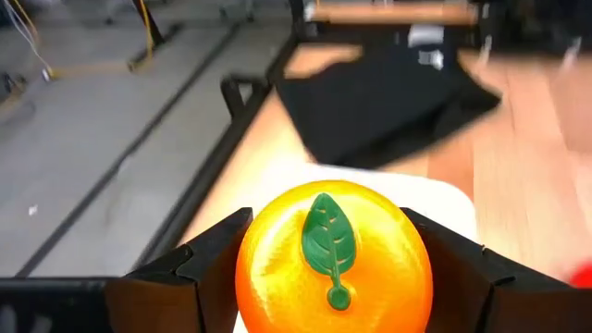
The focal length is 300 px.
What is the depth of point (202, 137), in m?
1.746
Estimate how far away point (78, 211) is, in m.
1.497
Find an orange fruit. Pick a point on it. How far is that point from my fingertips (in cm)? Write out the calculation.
Where the fingertips would meet: at (326, 221), depth ~ 11.0 cm
Orange fruit: at (334, 272), depth ~ 6.7 cm
Forward = object depth - fingertip depth = 6.7 - 11.0 = -4.3 cm
Right of the fingertips ~ -0.2 cm
Down from the fingertips ~ 0.4 cm
Straight-line distance = sqrt(forward**2 + right**2 + down**2) = sqrt((-4.3)**2 + (-0.2)**2 + 0.4**2) = 4.3 cm
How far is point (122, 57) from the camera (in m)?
2.564
